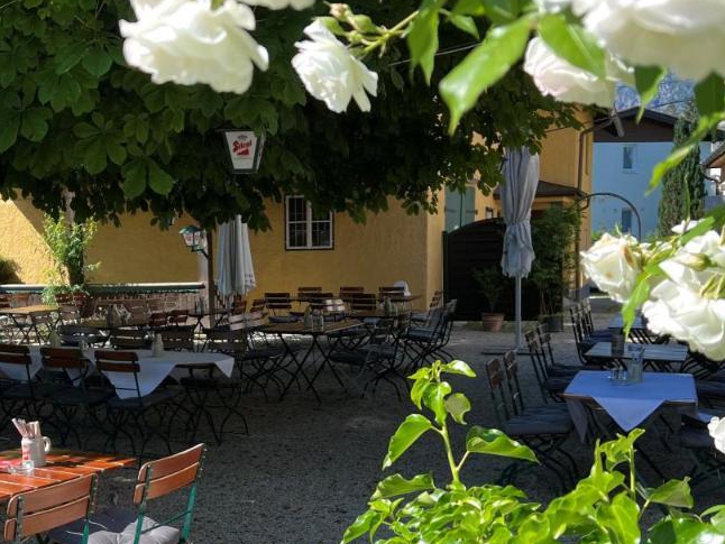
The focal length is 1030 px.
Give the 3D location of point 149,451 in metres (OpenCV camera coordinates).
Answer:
(-1.82, 1.54, 8.60)

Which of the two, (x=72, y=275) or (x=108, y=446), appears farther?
(x=72, y=275)

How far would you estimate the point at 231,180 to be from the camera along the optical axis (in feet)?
24.9

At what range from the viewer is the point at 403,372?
11693 millimetres

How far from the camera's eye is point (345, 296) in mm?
17852

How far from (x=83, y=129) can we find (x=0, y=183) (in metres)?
4.00

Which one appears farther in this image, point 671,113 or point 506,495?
point 671,113

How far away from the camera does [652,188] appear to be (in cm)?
98

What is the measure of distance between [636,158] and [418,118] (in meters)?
36.9

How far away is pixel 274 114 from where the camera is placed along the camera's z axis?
5150 mm

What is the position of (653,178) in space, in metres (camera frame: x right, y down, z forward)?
(0.27, -0.09, 1.02)

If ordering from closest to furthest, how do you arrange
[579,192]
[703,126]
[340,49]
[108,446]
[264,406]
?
[703,126] < [340,49] < [108,446] < [264,406] < [579,192]

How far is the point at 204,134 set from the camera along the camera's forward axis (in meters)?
6.96

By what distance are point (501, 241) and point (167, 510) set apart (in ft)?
48.3

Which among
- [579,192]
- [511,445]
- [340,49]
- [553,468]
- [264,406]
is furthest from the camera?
[579,192]

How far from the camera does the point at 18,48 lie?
5.04 m

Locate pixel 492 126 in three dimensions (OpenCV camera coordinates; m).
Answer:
(1.12, -1.27, 9.36)

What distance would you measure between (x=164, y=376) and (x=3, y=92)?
3.78 meters

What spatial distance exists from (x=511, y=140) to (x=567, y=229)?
10425 millimetres

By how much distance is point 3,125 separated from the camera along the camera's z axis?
5195mm

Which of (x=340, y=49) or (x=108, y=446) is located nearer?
(x=340, y=49)

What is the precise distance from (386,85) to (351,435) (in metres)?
3.51

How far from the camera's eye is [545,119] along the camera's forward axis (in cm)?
1033
